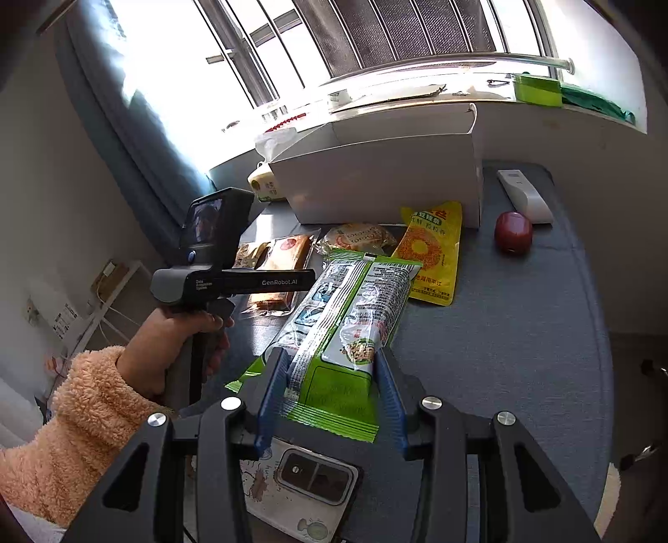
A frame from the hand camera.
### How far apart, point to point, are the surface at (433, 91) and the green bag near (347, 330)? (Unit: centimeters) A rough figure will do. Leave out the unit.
59

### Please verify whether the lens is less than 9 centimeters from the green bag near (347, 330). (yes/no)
No

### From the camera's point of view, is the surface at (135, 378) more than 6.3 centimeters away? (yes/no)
Yes

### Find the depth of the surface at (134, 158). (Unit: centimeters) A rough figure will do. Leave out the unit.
50

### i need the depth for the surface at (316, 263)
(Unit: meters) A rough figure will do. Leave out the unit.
0.34

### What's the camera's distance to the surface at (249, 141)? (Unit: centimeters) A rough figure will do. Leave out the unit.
74

